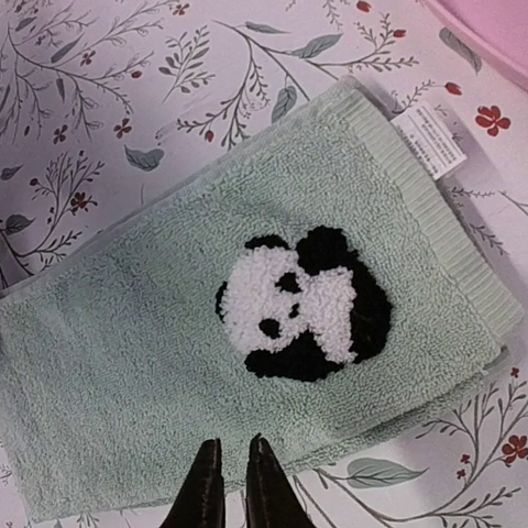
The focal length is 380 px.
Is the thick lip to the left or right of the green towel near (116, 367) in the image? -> right
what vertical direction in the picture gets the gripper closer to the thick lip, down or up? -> up
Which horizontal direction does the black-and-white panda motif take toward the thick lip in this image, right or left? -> right
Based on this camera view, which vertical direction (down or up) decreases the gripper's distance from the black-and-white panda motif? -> up
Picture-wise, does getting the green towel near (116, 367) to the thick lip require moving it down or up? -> up
